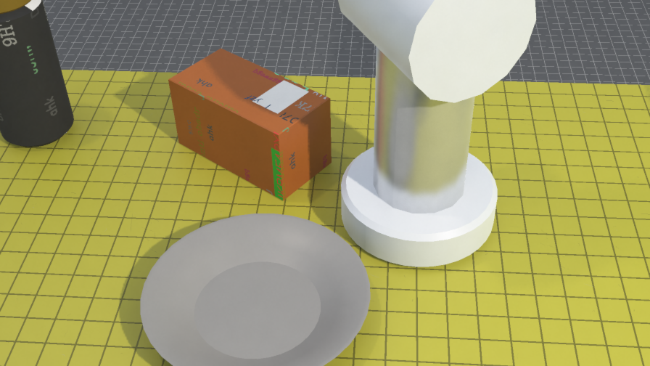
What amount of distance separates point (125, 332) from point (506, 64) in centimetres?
32.4

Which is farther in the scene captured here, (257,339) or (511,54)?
(257,339)

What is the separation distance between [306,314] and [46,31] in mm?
334

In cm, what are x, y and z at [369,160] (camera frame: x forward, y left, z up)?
(68.4, -3.6, 1.8)

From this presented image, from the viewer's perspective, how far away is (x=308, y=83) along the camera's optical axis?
0.83m

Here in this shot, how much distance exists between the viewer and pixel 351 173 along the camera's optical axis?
672 millimetres

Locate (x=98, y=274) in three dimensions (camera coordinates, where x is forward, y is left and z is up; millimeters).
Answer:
(641, 174, -70)

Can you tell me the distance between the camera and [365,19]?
0.55m

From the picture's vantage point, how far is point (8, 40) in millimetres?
685

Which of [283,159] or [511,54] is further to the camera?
[283,159]

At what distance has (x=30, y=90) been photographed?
0.72 metres

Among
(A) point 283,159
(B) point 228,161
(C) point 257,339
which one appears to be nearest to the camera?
(C) point 257,339

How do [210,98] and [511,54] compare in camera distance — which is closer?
[511,54]

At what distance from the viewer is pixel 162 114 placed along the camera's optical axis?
0.80 m

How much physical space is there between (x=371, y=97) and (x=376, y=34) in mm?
269

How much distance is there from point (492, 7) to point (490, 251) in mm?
213

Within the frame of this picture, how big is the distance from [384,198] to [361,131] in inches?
5.52

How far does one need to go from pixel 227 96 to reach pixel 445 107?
0.676 ft

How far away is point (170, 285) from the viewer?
0.61 metres

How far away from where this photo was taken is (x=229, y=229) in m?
0.65

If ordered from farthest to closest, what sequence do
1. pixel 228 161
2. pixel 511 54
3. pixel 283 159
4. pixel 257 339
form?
pixel 228 161, pixel 283 159, pixel 257 339, pixel 511 54

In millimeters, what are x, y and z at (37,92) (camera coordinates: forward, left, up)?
(725, 249, 78)

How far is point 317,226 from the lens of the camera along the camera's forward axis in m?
0.65
